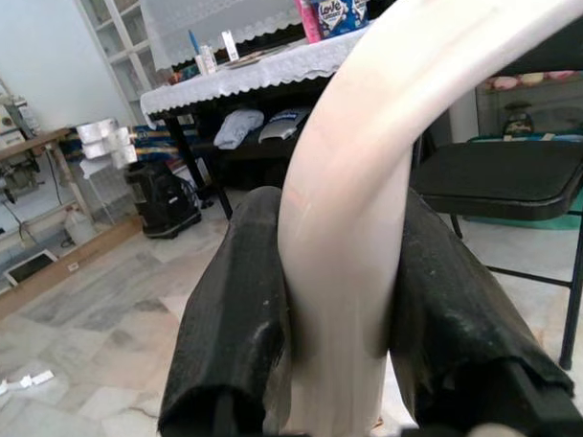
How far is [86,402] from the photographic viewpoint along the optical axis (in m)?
1.14

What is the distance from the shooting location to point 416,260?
6.6cm

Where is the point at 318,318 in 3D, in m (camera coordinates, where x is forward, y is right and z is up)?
(0.067, 0.005, -0.017)

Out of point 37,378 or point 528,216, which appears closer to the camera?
point 528,216

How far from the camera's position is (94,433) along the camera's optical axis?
40.57 inches

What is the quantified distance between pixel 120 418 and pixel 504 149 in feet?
4.16

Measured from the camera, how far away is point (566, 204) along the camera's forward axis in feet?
2.58

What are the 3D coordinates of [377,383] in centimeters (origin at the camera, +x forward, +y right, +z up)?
(8.3, 1.9, -3.6)

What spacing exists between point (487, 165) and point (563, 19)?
3.269 ft

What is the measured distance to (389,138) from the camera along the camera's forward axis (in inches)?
2.74

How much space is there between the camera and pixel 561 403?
6.5cm

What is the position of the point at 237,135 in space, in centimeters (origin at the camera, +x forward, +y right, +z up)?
(161.7, -22.7, 35.6)

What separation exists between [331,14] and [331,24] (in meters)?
0.03

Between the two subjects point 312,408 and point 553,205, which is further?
point 553,205

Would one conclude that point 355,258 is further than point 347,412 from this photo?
No

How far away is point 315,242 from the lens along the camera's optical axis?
61mm

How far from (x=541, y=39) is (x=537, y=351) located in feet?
0.19

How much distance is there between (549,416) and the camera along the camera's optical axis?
0.206ft

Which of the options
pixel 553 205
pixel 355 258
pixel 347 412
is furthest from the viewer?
pixel 553 205

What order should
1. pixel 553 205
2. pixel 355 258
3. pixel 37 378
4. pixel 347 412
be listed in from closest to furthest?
pixel 355 258, pixel 347 412, pixel 553 205, pixel 37 378

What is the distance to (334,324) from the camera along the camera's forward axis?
2.64 inches

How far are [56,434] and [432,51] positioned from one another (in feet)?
4.46
